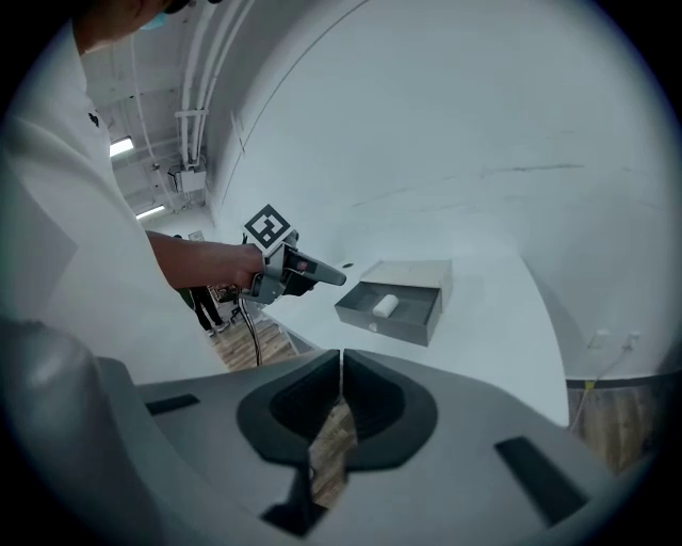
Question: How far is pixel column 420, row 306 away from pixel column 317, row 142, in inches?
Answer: approximately 37.4 in

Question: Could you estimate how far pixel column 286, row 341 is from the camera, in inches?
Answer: approximately 59.6 in

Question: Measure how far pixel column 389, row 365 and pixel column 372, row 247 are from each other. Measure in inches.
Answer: approximately 30.8 in

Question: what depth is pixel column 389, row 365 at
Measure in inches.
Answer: approximately 3.1 in

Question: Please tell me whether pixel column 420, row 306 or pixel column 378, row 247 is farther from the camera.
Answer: pixel column 378, row 247

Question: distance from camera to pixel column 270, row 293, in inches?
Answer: approximately 9.5 in

